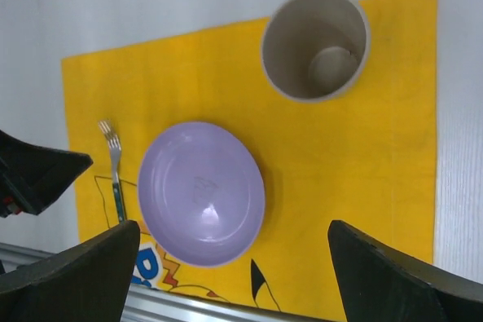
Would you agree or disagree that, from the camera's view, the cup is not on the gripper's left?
Agree.
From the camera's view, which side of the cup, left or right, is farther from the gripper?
Right.
